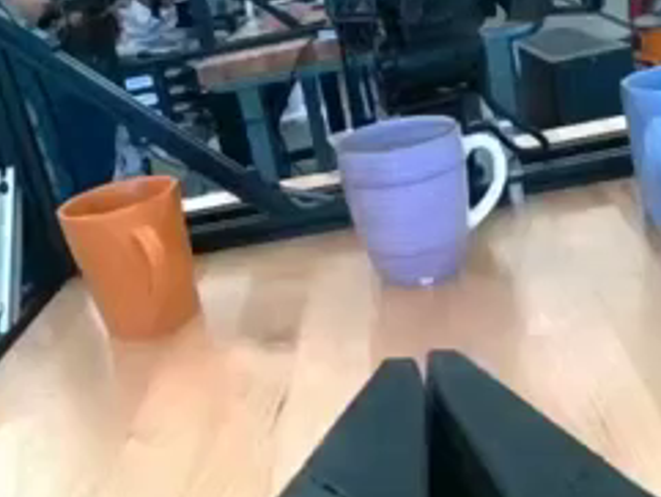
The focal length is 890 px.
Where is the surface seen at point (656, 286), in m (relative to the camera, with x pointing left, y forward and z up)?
(-0.197, 0.541, -0.023)

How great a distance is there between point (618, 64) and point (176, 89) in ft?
3.761

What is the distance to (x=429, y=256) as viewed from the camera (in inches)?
23.86

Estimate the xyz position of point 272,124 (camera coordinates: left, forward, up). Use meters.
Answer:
(0.135, 2.107, 0.289)

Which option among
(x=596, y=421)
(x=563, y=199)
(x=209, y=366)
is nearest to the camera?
(x=596, y=421)

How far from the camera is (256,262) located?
73.5 centimetres

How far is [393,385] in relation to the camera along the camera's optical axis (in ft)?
0.317

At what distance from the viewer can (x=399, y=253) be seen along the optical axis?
0.607m

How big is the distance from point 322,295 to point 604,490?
57.1 cm

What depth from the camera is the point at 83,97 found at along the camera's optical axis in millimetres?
747

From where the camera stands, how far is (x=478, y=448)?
0.079m

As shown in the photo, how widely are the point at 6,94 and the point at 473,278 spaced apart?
41.6 cm

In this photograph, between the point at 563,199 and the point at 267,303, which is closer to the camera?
the point at 267,303

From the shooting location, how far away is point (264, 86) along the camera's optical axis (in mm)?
2061

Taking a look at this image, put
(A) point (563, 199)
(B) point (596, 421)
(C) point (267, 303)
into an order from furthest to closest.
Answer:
(A) point (563, 199), (C) point (267, 303), (B) point (596, 421)

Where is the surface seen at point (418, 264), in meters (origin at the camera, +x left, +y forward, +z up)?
(-0.059, 0.609, -0.011)

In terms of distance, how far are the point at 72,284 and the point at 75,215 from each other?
0.194 meters

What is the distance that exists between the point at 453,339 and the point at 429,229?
0.092 m

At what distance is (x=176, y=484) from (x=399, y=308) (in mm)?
203

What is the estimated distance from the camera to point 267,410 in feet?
1.641

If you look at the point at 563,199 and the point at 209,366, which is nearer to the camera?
the point at 209,366

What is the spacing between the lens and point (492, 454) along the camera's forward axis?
0.256 ft

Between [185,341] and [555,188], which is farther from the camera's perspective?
[555,188]
